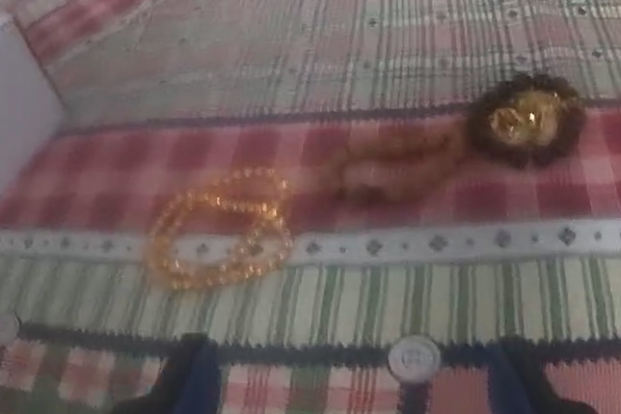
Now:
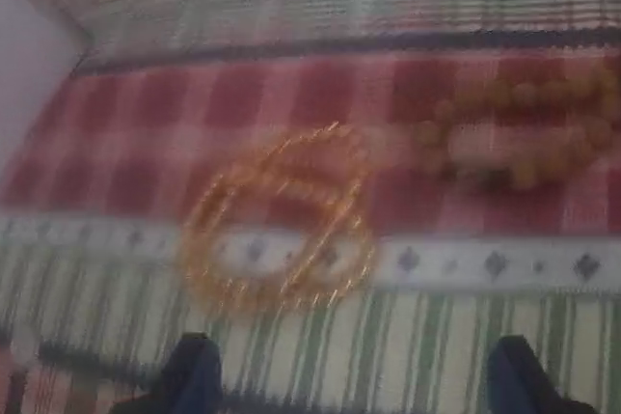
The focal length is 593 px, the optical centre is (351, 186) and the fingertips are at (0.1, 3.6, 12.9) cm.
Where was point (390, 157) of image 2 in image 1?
[302, 186]
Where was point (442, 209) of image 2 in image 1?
[338, 215]
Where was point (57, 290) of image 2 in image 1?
[37, 286]
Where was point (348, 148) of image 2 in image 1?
[272, 182]
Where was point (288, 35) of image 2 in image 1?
[231, 111]
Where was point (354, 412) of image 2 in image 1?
[274, 347]
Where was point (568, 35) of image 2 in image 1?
[429, 109]
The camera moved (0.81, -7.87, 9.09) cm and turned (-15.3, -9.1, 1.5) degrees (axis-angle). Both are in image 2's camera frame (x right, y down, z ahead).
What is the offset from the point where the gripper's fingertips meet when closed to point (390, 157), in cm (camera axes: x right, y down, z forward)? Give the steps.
Match in image 1: (302, 186)
Lens distortion: small
Without the rotation = (302, 186) rotated by (15.3, 9.1, -1.5) degrees = (395, 24)
Shift in y = 24 - 157 = -133 px
Pixels from centre = 24 - 186 = -162 px
Depth = (focal length · move down - pixels from centre · move ahead) / shift = (593 · (-7.87) - (-162) · 9.09) / (-133) = (-4666.91 - (-1472.58)) / (-133) = -3194.33 / (-133) = 24.0 cm
Right of the camera = (x - centre x) · depth / focal length = (390 - 351) · 24.0 / 593 = 1.6 cm
Down from the camera = (y - centre y) · depth / focal length = (157 - 186) · 24.0 / 593 = -1.2 cm
Offset = (right, down, depth) - fingertips = (1.6, -1.2, 24.0) - (0.1, 3.6, 12.9) = (1.5, -4.8, 11.1) cm
Between the fingers? no
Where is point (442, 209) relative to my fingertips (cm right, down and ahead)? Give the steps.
Match in image 1: (338, 215)
Lens distortion: small
Without the rotation = (338, 215) rotated by (15.3, 9.1, -1.5) degrees = (433, 53)
Shift in y = 53 - 209 = -156 px
Pixels from centre = 53 - 186 = -133 px
Depth = (focal length · move down - pixels from centre · move ahead) / shift = (593 · (-7.87) - (-133) · 9.09) / (-156) = (-4666.91 - (-1208.97)) / (-156) = -3457.94 / (-156) = 22.2 cm
Right of the camera = (x - centre x) · depth / focal length = (442 - 351) · 22.2 / 593 = 3.4 cm
Down from the camera = (y - centre y) · depth / focal length = (209 - 186) · 22.2 / 593 = 0.9 cm
Offset = (right, down, depth) - fingertips = (3.4, 0.9, 22.2) - (0.1, 3.6, 12.9) = (3.3, -2.7, 9.3) cm
Between the fingers? no
